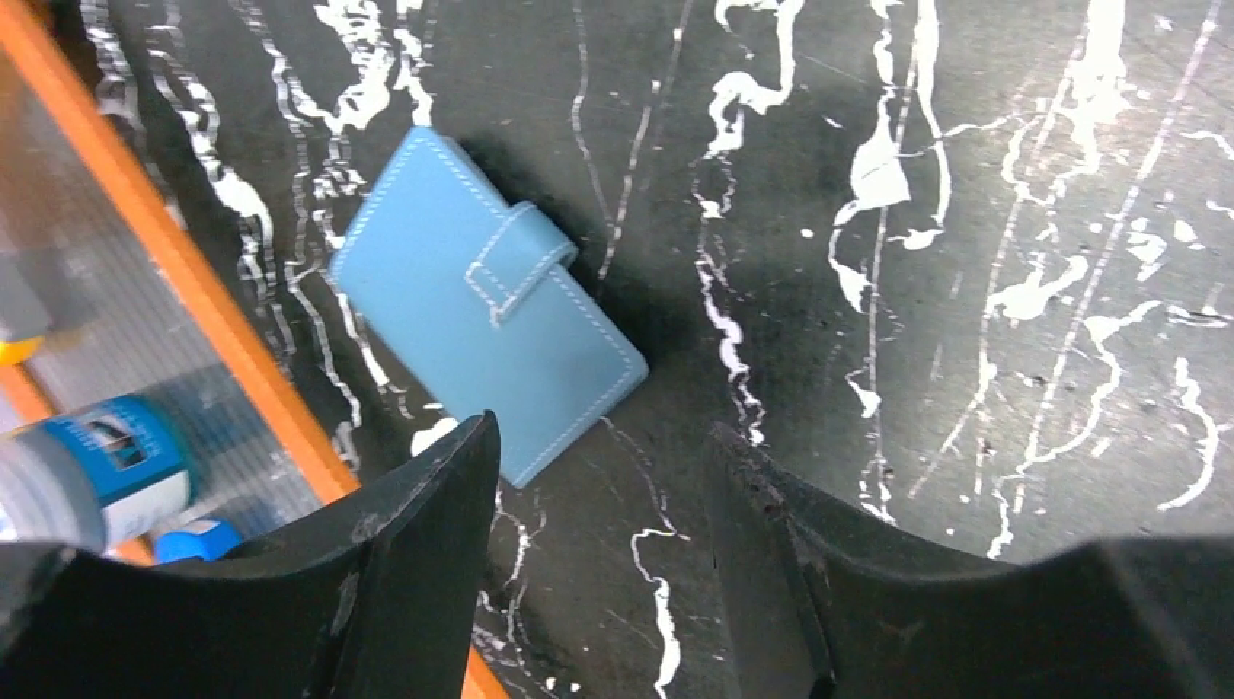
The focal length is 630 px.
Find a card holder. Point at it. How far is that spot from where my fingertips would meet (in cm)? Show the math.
Where the fingertips would meet: at (595, 430), depth ~ 14.9 cm
Card holder: at (451, 261), depth ~ 20.0 cm
Forward = object depth - fingertip depth = 20.0 - 14.9 = 5.1 cm
Right of the fingertips ~ -4.6 cm
Down from the fingertips ~ -4.8 cm
Distance = sqrt(forward**2 + right**2 + down**2) = sqrt(5.1**2 + (-4.6)**2 + (-4.8)**2) = 8.4 cm
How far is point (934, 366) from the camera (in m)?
0.172
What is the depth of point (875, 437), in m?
0.183
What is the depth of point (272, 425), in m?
0.255
